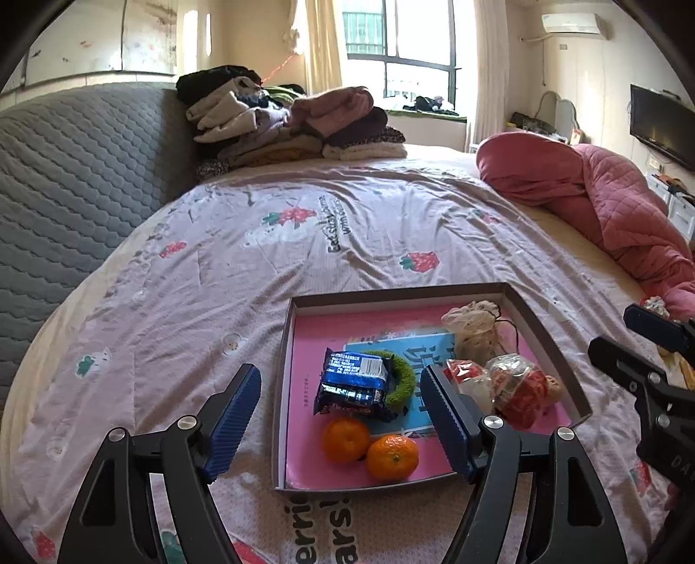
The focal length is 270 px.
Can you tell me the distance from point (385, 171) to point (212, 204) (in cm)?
52.6

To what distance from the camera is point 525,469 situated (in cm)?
5.8

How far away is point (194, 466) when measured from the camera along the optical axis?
0.054 m

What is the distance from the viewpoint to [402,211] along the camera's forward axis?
563mm

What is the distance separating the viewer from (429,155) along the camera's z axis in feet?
3.658

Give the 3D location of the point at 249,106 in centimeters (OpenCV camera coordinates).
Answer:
(-43.3, -88.4, 95.7)

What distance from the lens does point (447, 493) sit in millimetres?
163

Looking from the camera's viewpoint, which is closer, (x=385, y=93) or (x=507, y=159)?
(x=507, y=159)

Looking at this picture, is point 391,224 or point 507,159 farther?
point 507,159

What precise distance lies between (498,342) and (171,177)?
1.165 m

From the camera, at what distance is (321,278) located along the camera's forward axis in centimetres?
39.5

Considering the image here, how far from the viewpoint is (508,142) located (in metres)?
0.635

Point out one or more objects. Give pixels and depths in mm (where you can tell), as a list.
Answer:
- green ring [403, 382]
- blue snack packet [354, 382]: 209 mm
- shallow brown tray [533, 327]: 275 mm
- grey headboard [65, 182]

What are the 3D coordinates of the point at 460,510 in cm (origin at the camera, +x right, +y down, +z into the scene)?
(9.3, 17.0, 14.7)

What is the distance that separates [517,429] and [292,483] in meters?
0.206

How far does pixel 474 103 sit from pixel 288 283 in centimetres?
297.3

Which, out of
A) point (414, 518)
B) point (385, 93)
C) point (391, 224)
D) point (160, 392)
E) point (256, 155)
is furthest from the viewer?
point (385, 93)

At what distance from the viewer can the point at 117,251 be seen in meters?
0.513
